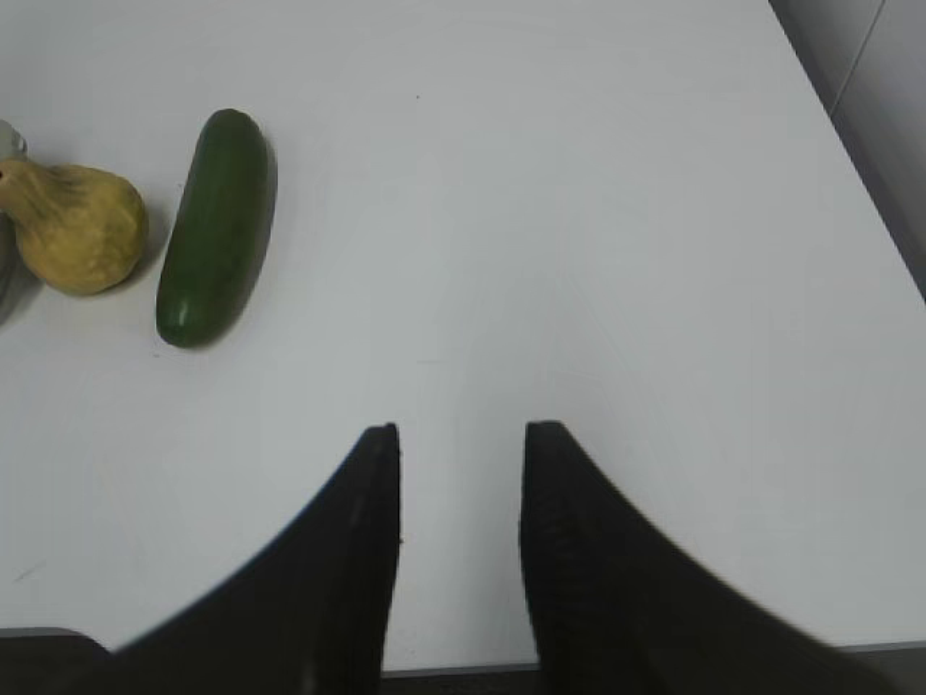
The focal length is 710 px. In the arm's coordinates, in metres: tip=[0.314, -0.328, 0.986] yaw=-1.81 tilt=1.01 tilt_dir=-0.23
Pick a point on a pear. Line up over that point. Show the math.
Pear: at (80, 223)
Going straight down, the gripper lands at: (461, 665)
Gap right in the image ≈ -0.203 m
Gap up in the image ≈ 0.215 m
Image right, in the arm's axes = (cos(yaw), sin(yaw)) = (cos(-1.81), sin(-1.81)) = (-0.237, -0.972)
Image up, in the arm's axes = (-sin(yaw), cos(yaw)) = (0.972, -0.237)
Move = gap right × image right + gap up × image up = -0.203 × (-0.237, -0.972) + 0.215 × (0.972, -0.237) = (0.257, 0.146) m
New position = tip + move = (0.314, -0.328) + (0.257, 0.146) = (0.571, -0.182) m
Distance to move = √(0.257² + 0.146²) = 0.296 m
Lined up to begin with (within 0.02 m)? 0.296 ≥ 0.02, so no
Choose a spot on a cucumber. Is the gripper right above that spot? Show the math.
Cucumber: at (214, 223)
Going straight down, the gripper lands at: (461, 665)
Gap right in the image ≈ -0.138 m
Gap up in the image ≈ 0.227 m
Image right, in the arm's axes = (cos(yaw), sin(yaw)) = (cos(-1.81), sin(-1.81)) = (-0.237, -0.972)
Image up, in the arm's axes = (-sin(yaw), cos(yaw)) = (0.972, -0.237)
Move = gap right × image right + gap up × image up = -0.138 × (-0.237, -0.972) + 0.227 × (0.972, -0.237) = (0.253, 0.080) m
New position = tip + move = (0.314, -0.328) + (0.253, 0.080) = (0.567, -0.248) m
Distance to move = √(0.253² + 0.080²) = 0.265 m
Lined up (within 0.02 m)? 0.265 ≥ 0.02, so no
